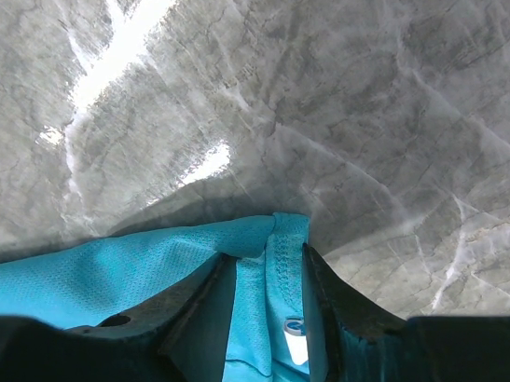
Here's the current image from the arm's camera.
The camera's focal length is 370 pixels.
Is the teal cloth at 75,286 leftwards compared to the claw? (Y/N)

Y

